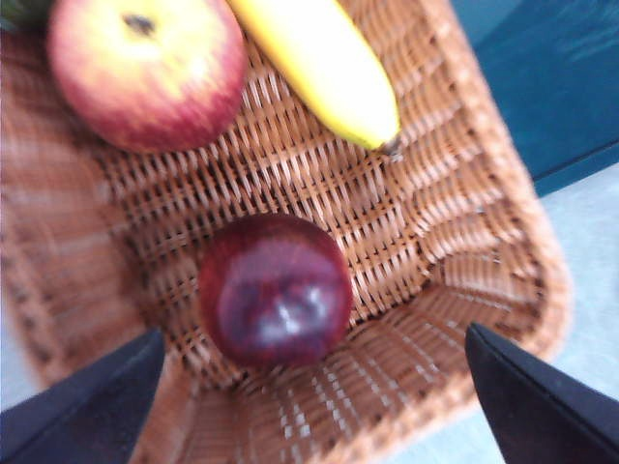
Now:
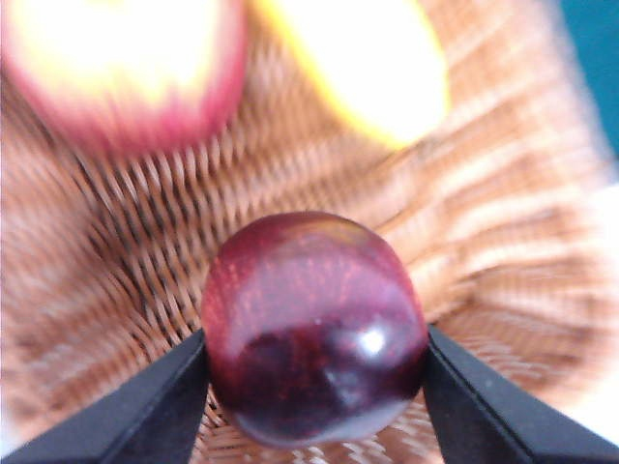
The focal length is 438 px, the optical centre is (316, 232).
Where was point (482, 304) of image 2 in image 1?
[438, 286]
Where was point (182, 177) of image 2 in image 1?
[196, 171]
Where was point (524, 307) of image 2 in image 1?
[470, 285]
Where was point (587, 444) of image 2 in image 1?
on the gripper
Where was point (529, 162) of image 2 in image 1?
[471, 166]
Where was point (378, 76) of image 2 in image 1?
[355, 96]
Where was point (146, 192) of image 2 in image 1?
[162, 185]
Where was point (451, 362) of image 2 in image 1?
on the gripper
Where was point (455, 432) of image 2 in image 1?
on the gripper
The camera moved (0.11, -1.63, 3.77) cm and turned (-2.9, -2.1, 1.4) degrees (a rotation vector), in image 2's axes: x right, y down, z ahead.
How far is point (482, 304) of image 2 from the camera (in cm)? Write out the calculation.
Same point in image 1: (438, 286)
Lens distortion: small
Without the rotation = (438, 286) rotated by (2.9, 2.1, -1.4) degrees = (456, 261)
Shift in y = 261 - 304 = -43 px
Pixels from centre = 261 - 232 = 29 px
Depth = (focal length * move down - pixels from centre * move ahead) / shift = (438 * (-1.63) - 29 * 3.77) / (-43) = (-713.94 - 109.33) / (-43) = -823.27 / (-43) = 19.1 cm
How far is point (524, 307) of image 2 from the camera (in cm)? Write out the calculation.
Same point in image 1: (470, 285)
Lens distortion: small
Without the rotation = (470, 285) rotated by (2.9, 2.1, -1.4) degrees = (489, 259)
Shift in y = 259 - 307 = -48 px
Pixels from centre = 259 - 232 = 27 px
Depth = (focal length * move down - pixels from centre * move ahead) / shift = (438 * (-1.63) - 27 * 3.77) / (-48) = (-713.94 - 101.79) / (-48) = -815.73 / (-48) = 17.0 cm
